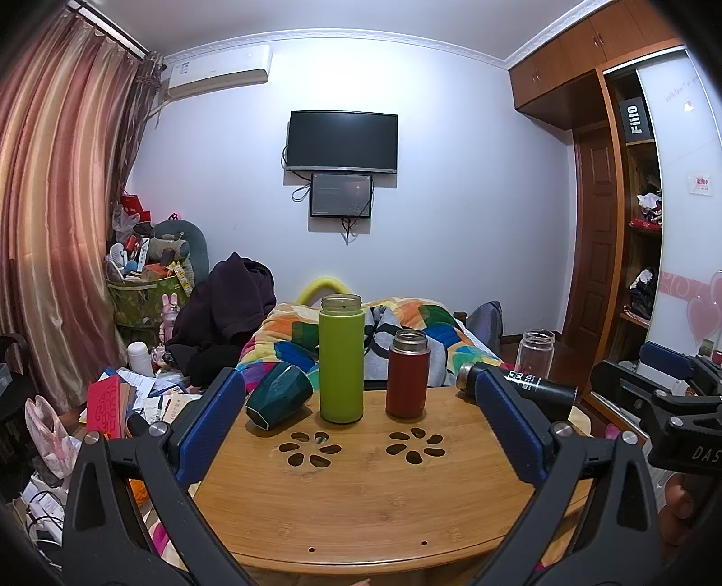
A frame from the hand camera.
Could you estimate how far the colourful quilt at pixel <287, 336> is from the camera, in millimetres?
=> About 871 millimetres
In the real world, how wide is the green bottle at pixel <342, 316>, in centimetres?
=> About 5.8 centimetres
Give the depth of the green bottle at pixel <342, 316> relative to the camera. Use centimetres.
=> About 34.0 centimetres
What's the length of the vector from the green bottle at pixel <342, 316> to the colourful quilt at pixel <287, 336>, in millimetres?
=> About 585 millimetres
